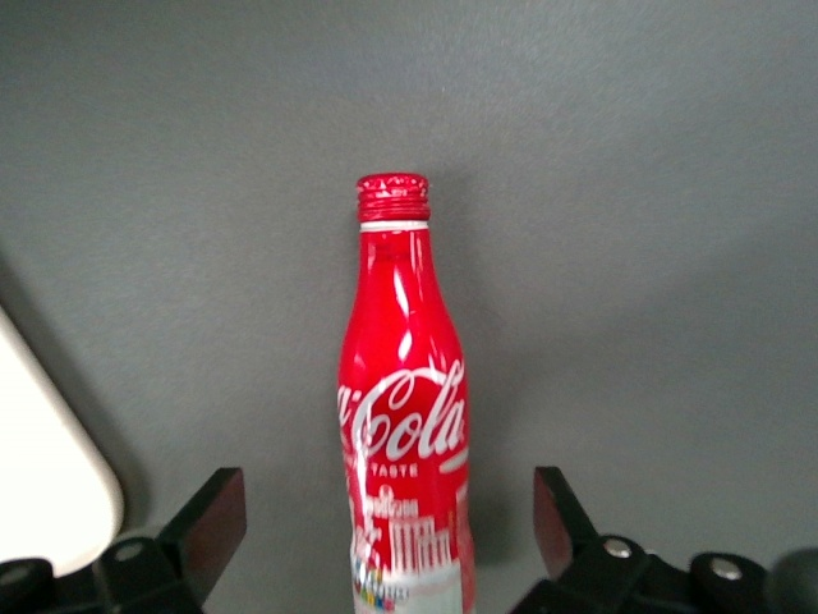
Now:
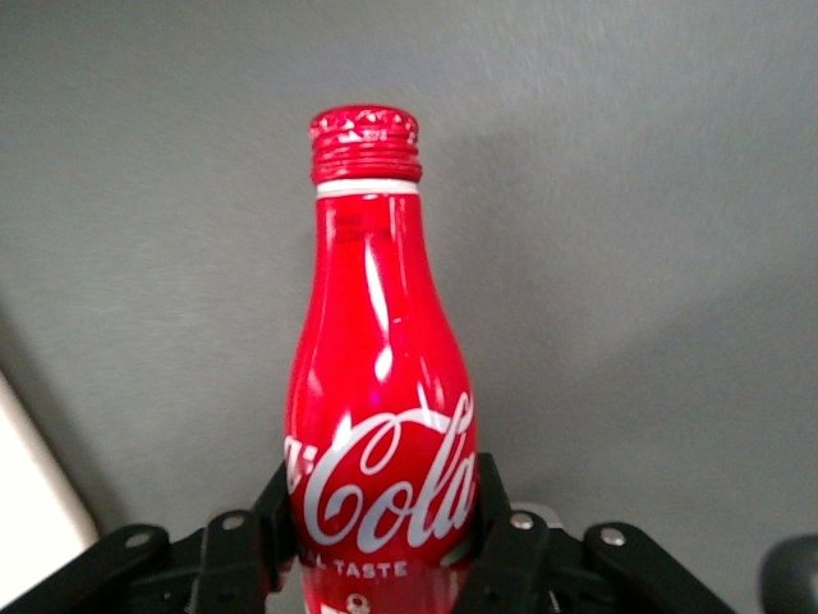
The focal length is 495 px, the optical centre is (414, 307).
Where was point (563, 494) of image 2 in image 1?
[513, 439]
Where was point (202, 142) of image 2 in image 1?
[202, 150]
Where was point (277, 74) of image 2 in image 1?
[266, 91]
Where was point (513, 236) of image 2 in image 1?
[467, 225]
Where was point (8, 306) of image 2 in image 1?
[34, 293]
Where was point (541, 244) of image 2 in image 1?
[490, 232]
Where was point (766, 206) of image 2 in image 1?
[672, 198]
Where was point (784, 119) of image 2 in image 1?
[684, 127]
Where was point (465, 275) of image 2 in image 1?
hidden
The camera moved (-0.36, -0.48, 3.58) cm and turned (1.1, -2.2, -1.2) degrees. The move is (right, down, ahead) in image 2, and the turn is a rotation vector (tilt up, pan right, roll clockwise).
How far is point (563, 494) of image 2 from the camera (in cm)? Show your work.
Match in image 1: (513, 439)
Lens distortion: small
Without the rotation = (513, 439) rotated by (-1.1, 2.2, 1.2) degrees = (531, 453)
Disparity in y = 453 - 494 = -41 px
Pixels from centre = 453 - 307 = 146 px
Depth = (focal length * move down - pixels from centre * move ahead) / disparity = (495 * (-0.48) - 146 * 3.58) / (-41) = (-237.6 - 522.68) / (-41) = -760.28 / (-41) = 18.5 cm
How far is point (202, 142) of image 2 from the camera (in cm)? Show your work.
Match in image 1: (202, 150)
Lens distortion: small
Without the rotation = (202, 150) rotated by (-1.1, 2.2, 1.2) degrees = (228, 159)
Disparity in x = 228 - 202 = 26 px
Pixels from centre = 228 - 414 = -186 px
Depth = (focal length * move right - pixels from centre * move ahead) / disparity = (495 * (-0.36) - (-186) * 3.58) / 26 = (-178.2 - (-665.88)) / 26 = 487.68 / 26 = 18.8 cm
